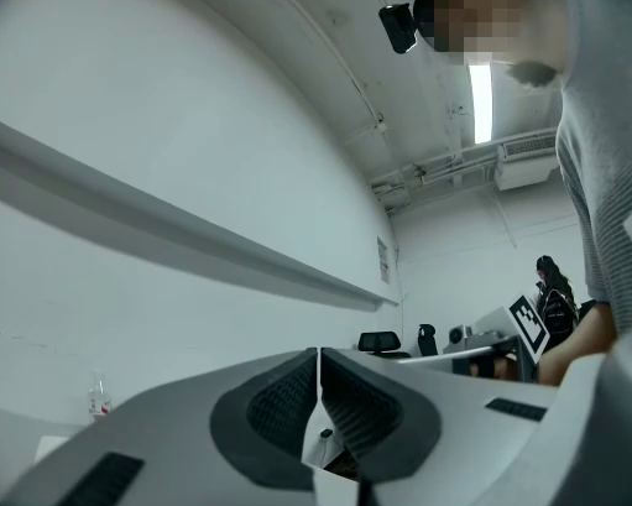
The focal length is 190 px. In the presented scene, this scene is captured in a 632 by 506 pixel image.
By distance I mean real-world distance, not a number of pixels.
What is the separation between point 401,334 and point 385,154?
2398 mm

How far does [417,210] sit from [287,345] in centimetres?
289.4

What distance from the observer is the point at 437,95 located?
1439 millimetres

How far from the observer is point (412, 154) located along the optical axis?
219.5 cm

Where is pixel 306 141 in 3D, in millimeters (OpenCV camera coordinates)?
(-75, -851, 1300)

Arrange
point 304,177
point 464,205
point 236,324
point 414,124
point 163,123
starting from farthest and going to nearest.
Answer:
point 464,205 > point 414,124 > point 304,177 > point 236,324 > point 163,123

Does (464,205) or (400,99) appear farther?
(464,205)

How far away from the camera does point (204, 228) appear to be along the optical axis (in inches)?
24.49

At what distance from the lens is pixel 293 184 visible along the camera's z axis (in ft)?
3.434

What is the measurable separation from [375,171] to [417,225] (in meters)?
1.127

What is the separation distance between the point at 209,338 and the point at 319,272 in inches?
27.26

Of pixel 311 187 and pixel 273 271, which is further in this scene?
pixel 311 187

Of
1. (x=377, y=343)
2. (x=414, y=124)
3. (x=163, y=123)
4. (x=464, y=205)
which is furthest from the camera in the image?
(x=464, y=205)

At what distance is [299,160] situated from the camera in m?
1.166

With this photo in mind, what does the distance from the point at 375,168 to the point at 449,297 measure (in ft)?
6.558

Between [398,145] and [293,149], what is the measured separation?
5.591 feet

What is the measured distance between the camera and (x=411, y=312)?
7.869 ft

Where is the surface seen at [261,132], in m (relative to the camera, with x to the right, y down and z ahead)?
(-0.299, -0.664, 0.905)

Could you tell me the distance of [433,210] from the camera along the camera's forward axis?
2661mm

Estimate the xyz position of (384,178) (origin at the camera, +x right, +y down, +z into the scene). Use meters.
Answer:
(0.944, -1.032, 2.408)

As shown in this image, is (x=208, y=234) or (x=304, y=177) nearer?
(x=208, y=234)

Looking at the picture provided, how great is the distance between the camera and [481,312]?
1.826m

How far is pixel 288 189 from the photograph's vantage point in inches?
39.35
